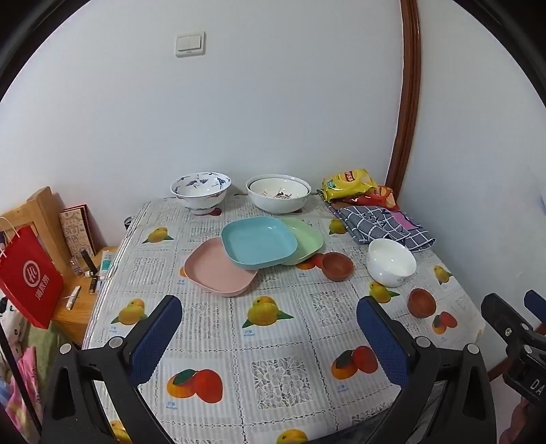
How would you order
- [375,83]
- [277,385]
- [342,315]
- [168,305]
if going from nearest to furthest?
[168,305] < [277,385] < [342,315] < [375,83]

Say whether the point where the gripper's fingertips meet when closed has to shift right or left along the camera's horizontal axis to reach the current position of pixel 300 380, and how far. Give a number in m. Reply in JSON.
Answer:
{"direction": "right", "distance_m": 0.044}

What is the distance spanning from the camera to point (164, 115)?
20.04 inches

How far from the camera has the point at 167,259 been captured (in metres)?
0.426

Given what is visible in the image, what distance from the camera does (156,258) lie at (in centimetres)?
42.5

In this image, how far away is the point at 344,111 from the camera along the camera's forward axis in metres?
0.607

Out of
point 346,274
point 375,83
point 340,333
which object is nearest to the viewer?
point 340,333

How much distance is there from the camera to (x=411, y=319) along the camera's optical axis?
326 mm

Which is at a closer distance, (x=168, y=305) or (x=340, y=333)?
(x=168, y=305)

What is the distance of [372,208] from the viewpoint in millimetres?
584

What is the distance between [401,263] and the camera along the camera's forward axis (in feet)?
1.354

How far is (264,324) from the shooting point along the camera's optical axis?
324 millimetres

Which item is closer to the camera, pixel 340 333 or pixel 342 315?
pixel 340 333

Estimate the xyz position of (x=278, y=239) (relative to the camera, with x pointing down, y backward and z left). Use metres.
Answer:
(0.005, -0.439, -0.017)

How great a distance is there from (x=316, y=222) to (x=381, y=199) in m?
0.260

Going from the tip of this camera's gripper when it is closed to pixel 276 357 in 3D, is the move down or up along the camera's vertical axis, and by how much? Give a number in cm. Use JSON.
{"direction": "down", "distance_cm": 14.6}

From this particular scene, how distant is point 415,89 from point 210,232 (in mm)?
919

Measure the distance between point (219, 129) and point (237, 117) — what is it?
0.066 meters

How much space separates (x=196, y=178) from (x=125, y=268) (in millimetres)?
371

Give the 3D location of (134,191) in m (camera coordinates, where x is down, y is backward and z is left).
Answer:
(-0.162, -0.622, 0.482)

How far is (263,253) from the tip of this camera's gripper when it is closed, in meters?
0.283

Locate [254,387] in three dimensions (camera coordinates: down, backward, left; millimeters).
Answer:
(209, -238, 21)

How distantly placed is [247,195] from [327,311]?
1.587 ft

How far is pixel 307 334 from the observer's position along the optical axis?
0.312 m

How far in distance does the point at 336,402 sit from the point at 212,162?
69.7 centimetres

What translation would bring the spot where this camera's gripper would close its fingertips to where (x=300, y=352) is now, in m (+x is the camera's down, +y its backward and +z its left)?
(0.143, -0.155, -0.047)
